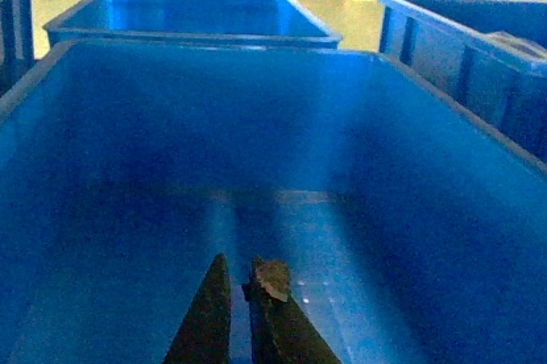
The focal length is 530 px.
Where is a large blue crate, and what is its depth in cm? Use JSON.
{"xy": [214, 17], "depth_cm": 94.7}
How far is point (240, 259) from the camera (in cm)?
47.4
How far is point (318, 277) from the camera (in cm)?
45.3
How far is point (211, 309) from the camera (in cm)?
8.3
